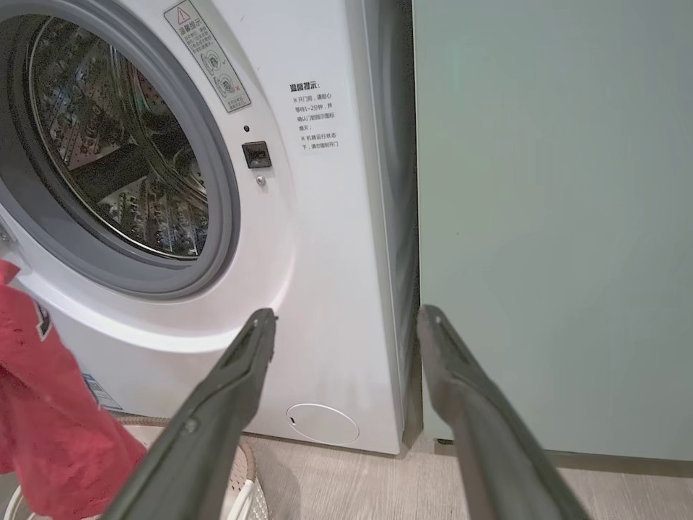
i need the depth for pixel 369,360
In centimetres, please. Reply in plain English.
It's roughly 40.9 centimeters from the lens.
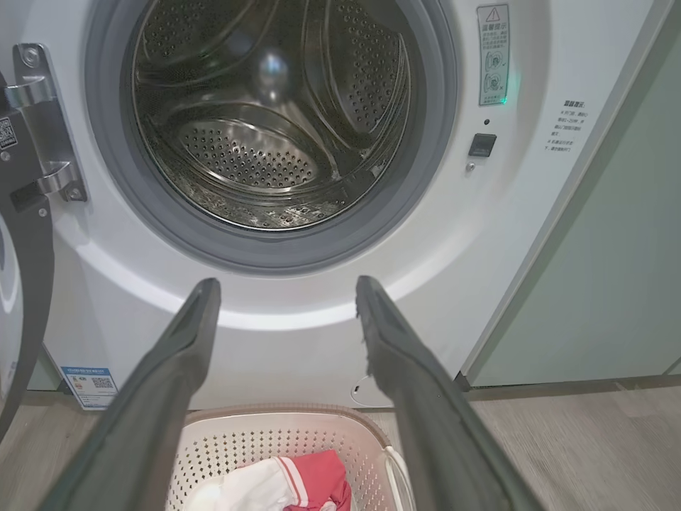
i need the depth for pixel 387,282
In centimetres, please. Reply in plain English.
It's roughly 45.5 centimeters from the lens.
